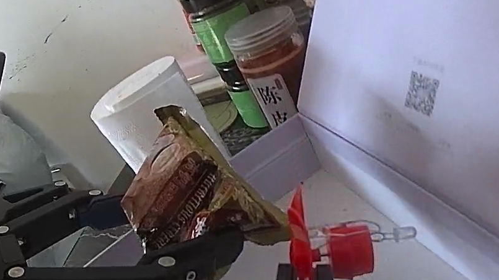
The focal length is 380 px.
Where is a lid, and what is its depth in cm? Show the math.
Pixel: (274, 25)
Edge pixels: (228, 47), (294, 14)
Apparent size = √((294 − 228)² + (47 − 14)²) = 74 px
Real size ≈ 5.7 cm
Distance = focal length × real size / apparent size = 380 × 5.7 / 74 = 29.3 cm
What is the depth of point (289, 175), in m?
0.30
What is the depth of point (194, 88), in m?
0.47
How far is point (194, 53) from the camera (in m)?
0.46
